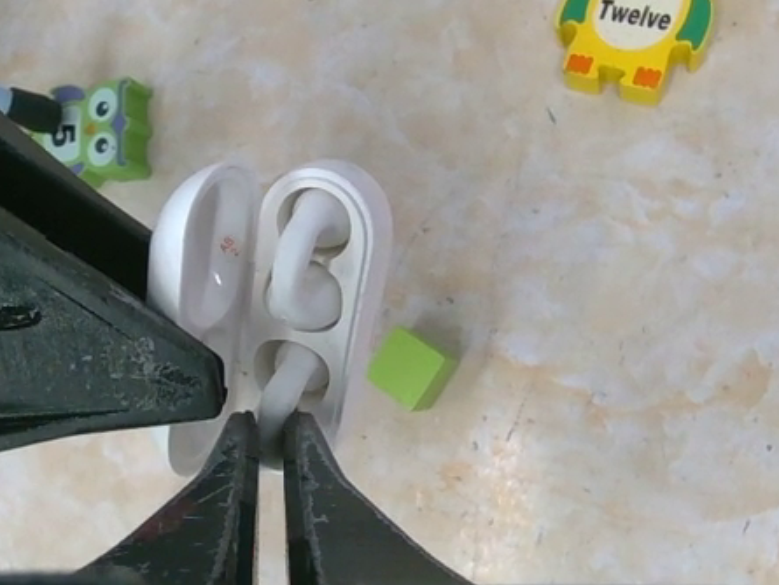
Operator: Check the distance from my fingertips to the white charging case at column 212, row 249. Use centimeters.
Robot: around 3.7 centimeters
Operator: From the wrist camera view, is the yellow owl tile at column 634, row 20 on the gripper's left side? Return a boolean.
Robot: false
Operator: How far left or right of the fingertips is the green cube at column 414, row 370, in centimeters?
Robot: 4.9 centimeters to the right
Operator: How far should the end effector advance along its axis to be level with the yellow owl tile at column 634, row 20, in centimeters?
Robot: around 18.5 centimeters
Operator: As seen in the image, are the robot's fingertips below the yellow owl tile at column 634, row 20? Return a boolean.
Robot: true
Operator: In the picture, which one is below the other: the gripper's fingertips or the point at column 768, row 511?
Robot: the point at column 768, row 511
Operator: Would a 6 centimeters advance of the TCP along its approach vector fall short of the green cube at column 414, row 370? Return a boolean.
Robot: true
